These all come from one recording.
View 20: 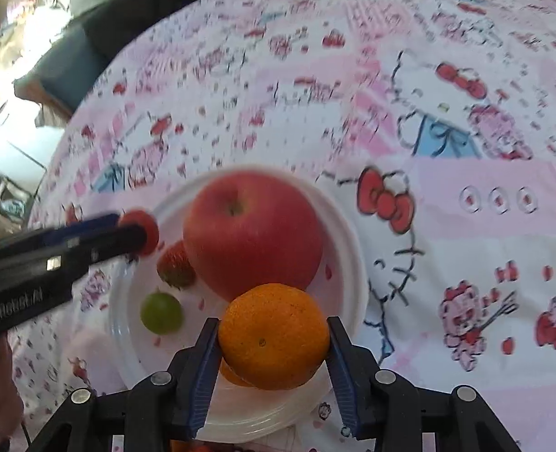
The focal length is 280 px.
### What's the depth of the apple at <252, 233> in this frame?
135 millimetres.

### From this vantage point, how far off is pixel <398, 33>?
242 millimetres.

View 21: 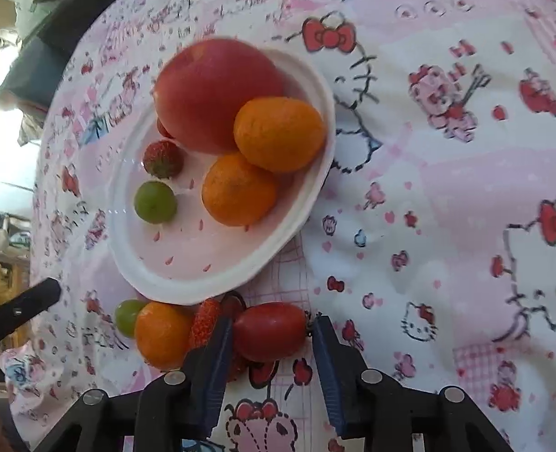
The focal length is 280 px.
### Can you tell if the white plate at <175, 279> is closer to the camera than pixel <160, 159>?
Yes.

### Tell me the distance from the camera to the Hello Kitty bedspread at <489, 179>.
99 millimetres.

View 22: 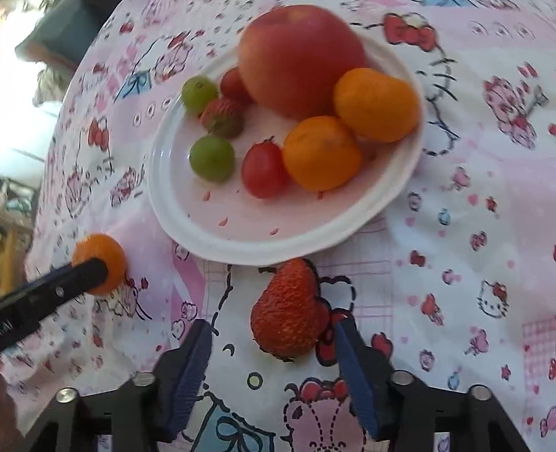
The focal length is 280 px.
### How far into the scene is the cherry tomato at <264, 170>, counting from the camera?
164 millimetres.

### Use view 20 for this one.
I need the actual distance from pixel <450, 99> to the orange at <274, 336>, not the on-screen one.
223 millimetres.

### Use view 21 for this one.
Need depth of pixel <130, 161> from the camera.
227 millimetres.

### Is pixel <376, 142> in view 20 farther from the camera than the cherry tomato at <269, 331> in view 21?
Yes.

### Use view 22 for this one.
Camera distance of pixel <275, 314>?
121 millimetres.

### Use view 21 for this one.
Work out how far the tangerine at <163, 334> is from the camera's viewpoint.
143 millimetres.

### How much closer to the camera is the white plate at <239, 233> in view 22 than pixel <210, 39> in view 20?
218 millimetres.

